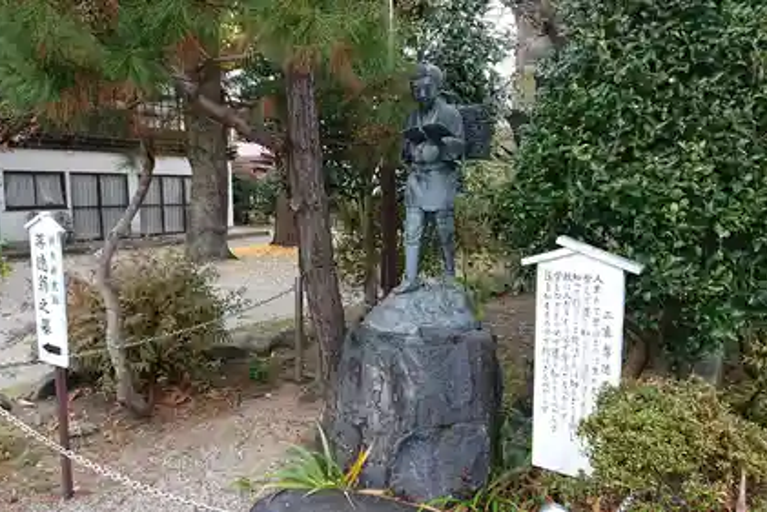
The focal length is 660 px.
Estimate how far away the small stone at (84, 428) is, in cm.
489.3
